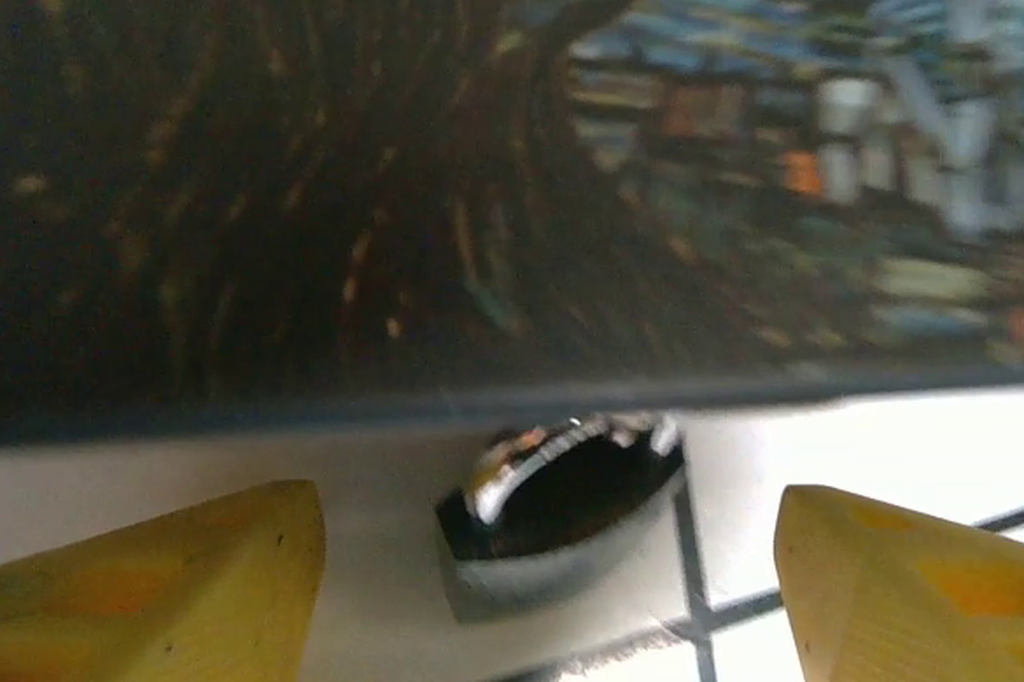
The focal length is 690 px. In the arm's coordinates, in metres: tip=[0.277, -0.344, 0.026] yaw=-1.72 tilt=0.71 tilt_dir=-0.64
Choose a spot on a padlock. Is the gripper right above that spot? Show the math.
Padlock: at (559, 514)
Spot straight below the gripper: (549, 518)
Gap right in the picture ≈ -0.003 m
Gap up in the picture ≈ 0.003 m
Picture right, in the arm's axes = (cos(yaw), sin(yaw)) = (cos(-1.72), sin(-1.72)) = (-0.149, -0.989)
Picture up, in the arm's axes = (-sin(yaw), cos(yaw)) = (0.989, -0.149)
Move = gap right × picture right + gap up × picture up = -0.003 × (-0.149, -0.989) + 0.003 × (0.989, -0.149) = (0.003, 0.003) m
Goal = tip + move = (0.277, -0.344) + (0.003, 0.003) = (0.280, -0.341) m
Distance to move = √(0.003² + 0.003²) = 0.004 m
Lined up (within 0.02 m)? 0.004 < 0.02, so yes
